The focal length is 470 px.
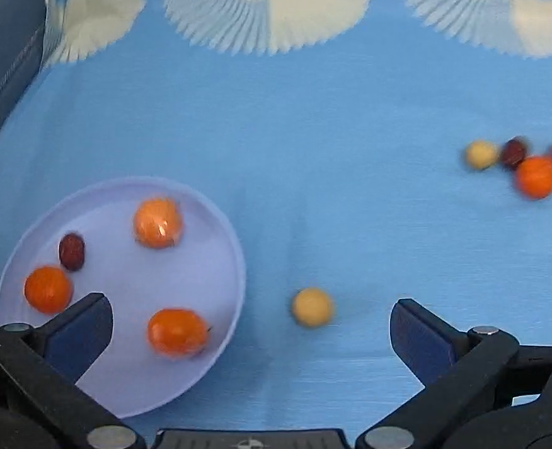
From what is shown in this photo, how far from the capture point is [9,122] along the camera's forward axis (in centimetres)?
47.2

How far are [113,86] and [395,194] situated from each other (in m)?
0.33

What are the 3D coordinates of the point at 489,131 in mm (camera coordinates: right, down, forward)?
(199, -83, 402)

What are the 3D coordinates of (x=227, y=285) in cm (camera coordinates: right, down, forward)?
(-3.5, 4.4, 33.4)

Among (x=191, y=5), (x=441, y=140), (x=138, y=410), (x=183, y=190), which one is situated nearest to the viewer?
(x=138, y=410)

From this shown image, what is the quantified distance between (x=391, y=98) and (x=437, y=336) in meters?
0.37

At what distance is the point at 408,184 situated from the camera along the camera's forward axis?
0.38 m

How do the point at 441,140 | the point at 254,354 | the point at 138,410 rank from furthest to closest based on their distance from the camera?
the point at 441,140 → the point at 254,354 → the point at 138,410

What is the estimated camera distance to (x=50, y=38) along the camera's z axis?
0.56 meters

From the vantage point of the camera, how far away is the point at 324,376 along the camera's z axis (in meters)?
0.30

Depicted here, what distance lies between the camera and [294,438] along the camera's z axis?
61 mm

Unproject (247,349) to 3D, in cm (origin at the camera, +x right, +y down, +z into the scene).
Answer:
(-1.9, 8.6, 31.8)

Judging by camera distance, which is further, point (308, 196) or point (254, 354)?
point (308, 196)

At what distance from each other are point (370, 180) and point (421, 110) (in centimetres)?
9.9

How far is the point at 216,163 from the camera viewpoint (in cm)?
41.9

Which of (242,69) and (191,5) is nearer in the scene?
(242,69)

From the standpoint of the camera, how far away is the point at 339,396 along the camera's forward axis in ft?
0.96

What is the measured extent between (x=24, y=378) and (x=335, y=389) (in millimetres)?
253

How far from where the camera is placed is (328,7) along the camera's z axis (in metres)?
0.53

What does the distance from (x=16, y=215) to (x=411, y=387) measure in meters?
0.37

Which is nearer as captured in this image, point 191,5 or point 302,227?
point 302,227

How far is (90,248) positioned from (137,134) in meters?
0.14

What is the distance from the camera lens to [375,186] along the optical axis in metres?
0.39
